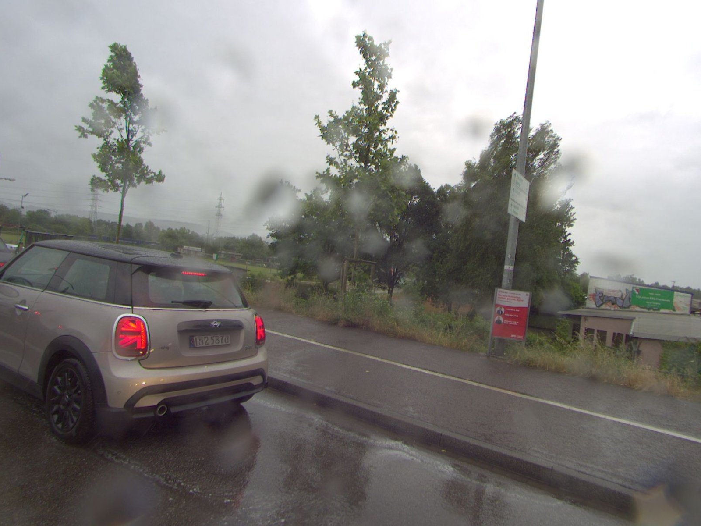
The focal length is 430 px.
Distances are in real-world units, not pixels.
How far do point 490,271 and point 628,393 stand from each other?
2677cm

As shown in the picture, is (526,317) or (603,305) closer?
(526,317)

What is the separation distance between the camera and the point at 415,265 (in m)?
47.1

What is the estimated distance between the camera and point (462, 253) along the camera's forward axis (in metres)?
38.1

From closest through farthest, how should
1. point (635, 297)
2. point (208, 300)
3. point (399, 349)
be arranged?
point (208, 300), point (399, 349), point (635, 297)

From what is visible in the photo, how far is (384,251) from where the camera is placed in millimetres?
39549

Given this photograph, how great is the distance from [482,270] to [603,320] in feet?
36.3

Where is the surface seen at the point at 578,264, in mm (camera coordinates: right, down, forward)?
(27471, 131, 50350)

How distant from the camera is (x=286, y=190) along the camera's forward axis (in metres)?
44.0

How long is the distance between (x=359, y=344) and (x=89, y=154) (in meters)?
19.1

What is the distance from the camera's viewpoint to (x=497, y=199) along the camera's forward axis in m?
32.3

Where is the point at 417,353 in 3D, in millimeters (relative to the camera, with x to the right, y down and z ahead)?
(1202, 1547, 7563)

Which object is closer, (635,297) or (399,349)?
(399,349)

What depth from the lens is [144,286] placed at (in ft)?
11.3

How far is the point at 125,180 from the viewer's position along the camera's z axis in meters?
17.7

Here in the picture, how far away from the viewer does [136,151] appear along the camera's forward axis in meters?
18.2

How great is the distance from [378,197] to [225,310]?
7.65 meters

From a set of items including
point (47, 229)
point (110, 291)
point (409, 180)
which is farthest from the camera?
point (47, 229)

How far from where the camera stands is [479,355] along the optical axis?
25.9 feet

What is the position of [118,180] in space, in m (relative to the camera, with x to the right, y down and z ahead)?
(-9.04, -3.09, 17.70)

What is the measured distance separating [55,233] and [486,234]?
26.2m

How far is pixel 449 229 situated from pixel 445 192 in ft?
12.7

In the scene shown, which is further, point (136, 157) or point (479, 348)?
point (136, 157)
